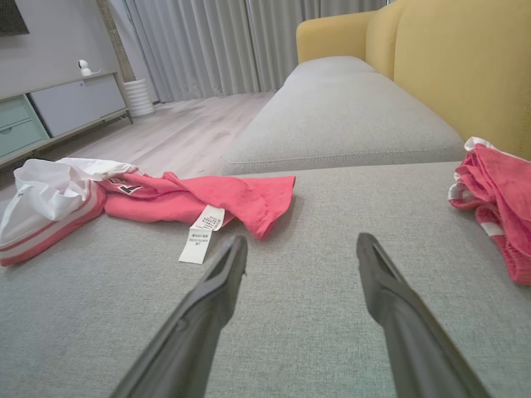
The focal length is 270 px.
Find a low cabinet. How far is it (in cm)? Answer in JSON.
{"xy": [71, 104], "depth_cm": 206.5}
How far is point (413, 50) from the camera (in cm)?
101.9
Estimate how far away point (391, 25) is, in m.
1.347
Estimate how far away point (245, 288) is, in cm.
21.7
